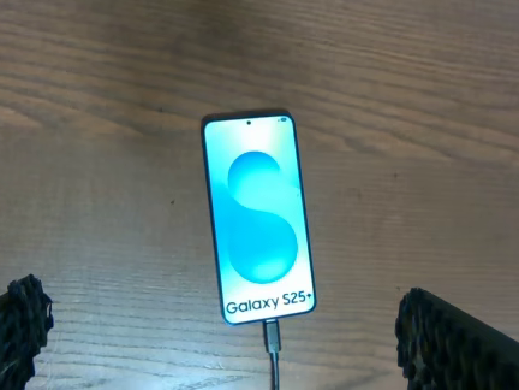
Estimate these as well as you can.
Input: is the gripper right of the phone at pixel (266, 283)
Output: nope
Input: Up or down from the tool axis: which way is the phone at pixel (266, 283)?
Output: down
